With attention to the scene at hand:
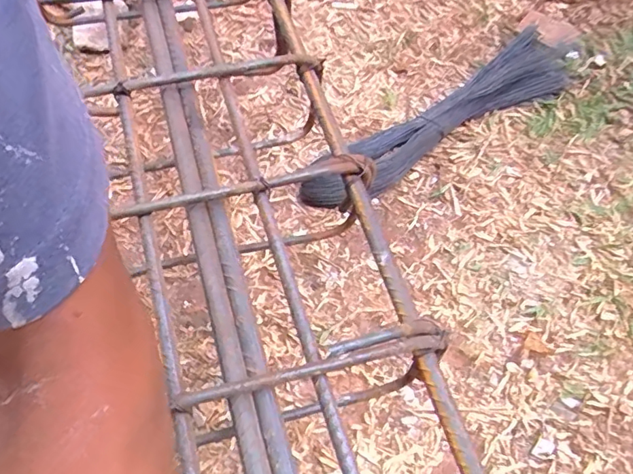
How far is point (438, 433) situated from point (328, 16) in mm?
620

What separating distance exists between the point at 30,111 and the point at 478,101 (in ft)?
2.18

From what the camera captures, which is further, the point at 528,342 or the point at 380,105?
the point at 380,105

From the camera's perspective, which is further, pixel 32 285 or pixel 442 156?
pixel 442 156

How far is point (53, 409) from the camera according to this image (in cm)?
16.2

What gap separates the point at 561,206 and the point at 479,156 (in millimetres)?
114

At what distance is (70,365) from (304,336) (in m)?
0.17

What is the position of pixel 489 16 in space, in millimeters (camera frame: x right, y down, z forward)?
(264, -339, 831)

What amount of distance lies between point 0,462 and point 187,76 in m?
0.32

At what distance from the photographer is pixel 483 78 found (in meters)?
0.75

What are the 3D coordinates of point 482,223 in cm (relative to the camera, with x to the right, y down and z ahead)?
(19.5, -1.6, 63.8)

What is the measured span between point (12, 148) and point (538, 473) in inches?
20.38

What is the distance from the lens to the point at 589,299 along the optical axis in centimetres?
59.0

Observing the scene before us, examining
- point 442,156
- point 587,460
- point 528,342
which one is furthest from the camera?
point 442,156

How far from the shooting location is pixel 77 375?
0.542 feet

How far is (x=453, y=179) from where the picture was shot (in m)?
0.67

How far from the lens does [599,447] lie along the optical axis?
1.685 ft

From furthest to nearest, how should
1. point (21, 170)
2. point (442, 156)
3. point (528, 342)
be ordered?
point (442, 156) → point (528, 342) → point (21, 170)

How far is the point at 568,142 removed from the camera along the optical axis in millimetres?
706

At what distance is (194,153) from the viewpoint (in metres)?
0.39

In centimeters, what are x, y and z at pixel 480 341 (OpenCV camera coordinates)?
(17.1, 11.0, 56.7)

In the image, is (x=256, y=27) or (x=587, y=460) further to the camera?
(x=256, y=27)

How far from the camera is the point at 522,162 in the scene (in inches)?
27.08
